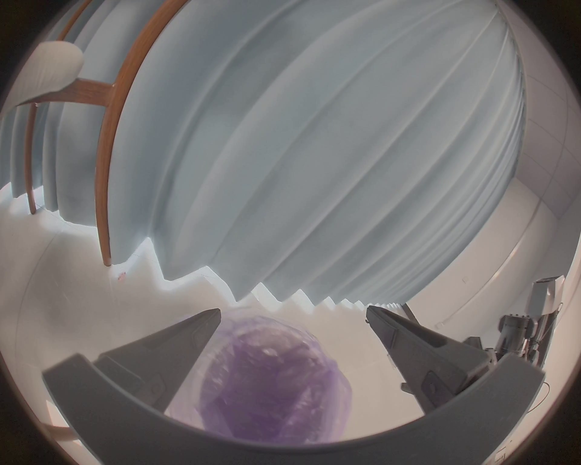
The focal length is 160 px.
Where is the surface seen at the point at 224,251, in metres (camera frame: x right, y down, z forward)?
(-0.168, 0.048, 0.383)

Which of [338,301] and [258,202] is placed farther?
[338,301]

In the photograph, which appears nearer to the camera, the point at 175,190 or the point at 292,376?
the point at 292,376

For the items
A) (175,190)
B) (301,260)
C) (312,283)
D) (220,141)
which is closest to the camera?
(220,141)

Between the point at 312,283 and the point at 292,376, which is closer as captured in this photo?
the point at 292,376

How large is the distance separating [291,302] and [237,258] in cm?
41.8

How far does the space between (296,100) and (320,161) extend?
0.11m

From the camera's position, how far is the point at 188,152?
0.23m

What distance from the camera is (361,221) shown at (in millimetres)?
385

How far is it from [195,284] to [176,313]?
0.361ft

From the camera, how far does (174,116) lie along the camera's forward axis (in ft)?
0.59

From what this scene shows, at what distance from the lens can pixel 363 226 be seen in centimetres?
38.6

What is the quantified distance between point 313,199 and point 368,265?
39.4 cm

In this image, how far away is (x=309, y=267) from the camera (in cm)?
46.1

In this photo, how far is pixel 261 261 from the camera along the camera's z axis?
35.2 centimetres

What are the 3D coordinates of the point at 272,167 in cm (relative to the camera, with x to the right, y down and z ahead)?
(-3.6, -13.0, 29.9)

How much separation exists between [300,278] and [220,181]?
363 millimetres

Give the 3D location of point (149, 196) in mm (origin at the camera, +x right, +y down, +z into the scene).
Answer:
(-292, -76, 253)

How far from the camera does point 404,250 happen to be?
0.61 metres

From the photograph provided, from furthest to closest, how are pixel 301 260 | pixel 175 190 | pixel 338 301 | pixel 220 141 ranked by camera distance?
pixel 338 301 > pixel 301 260 > pixel 175 190 > pixel 220 141

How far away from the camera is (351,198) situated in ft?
1.26

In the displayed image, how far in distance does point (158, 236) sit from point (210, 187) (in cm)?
25.0

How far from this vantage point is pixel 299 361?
0.22 meters
